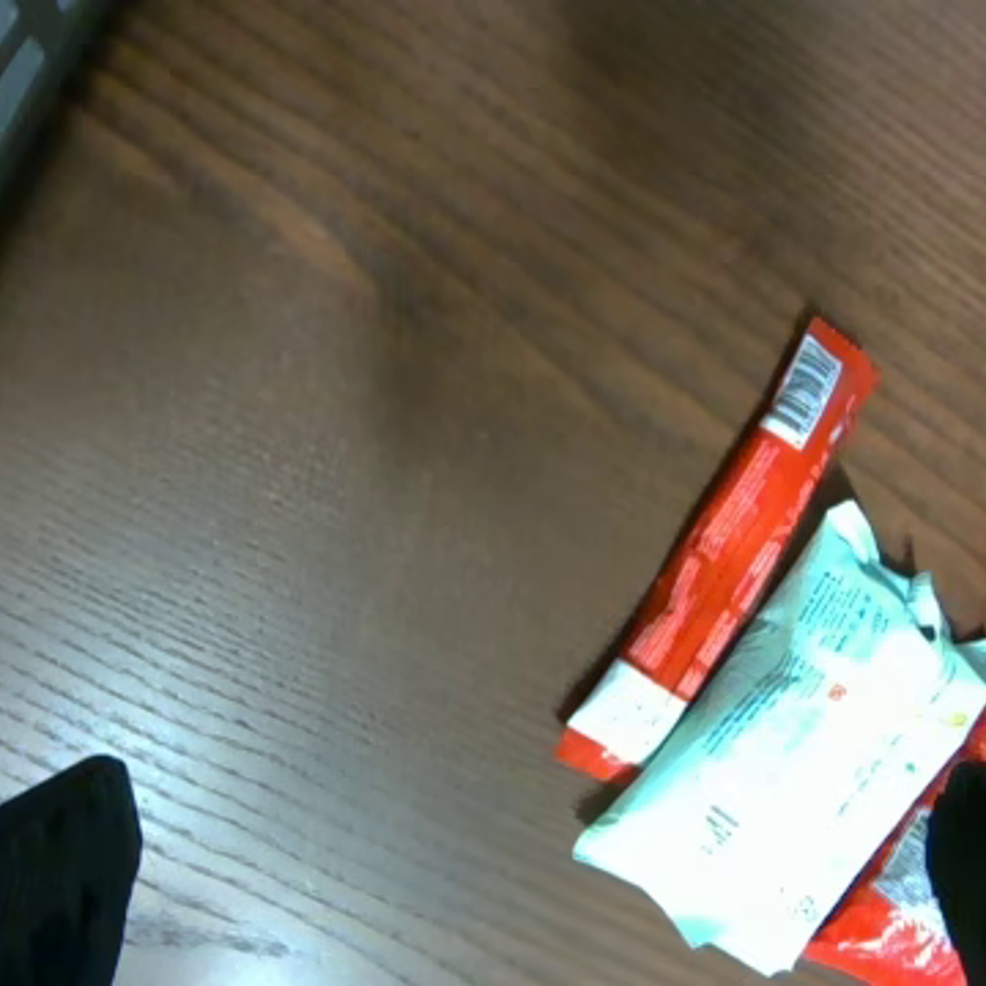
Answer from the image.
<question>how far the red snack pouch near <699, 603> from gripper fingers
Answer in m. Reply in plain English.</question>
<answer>From the fingertips, the distance to the red snack pouch near <699, 603> comes to 0.181 meters.</answer>
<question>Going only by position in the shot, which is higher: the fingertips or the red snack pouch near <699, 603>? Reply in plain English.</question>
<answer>In the shot, the red snack pouch near <699, 603> appears higher than the fingertips.</answer>
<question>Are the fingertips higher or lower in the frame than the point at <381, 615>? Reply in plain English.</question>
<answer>The fingertips are lower in the frame.</answer>
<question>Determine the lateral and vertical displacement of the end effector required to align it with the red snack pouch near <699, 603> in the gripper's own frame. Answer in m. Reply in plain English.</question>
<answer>The in-plane displacement from the gripper axis to the red snack pouch near <699, 603> amounts to 0.053 meters right and 0.075 meters down.</answer>
